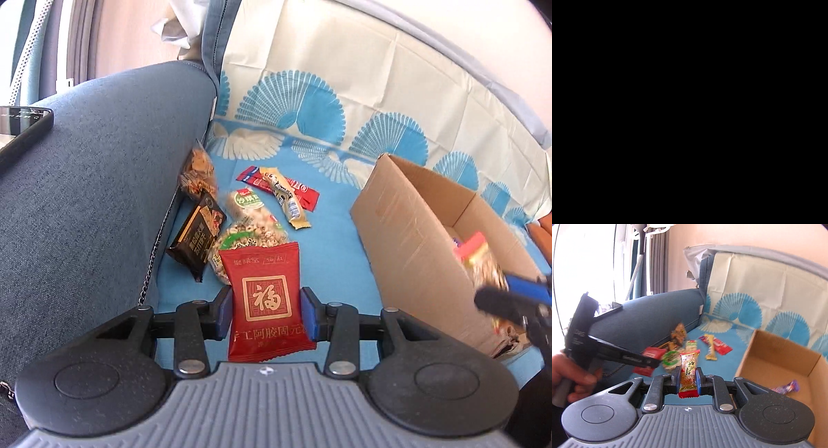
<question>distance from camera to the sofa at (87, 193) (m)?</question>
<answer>about 0.118 m</answer>
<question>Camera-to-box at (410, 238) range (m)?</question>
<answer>about 0.276 m</answer>
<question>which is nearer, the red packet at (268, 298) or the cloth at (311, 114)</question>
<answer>the red packet</answer>
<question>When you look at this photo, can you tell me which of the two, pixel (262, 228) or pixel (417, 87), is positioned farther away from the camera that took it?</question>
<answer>pixel (417, 87)</answer>
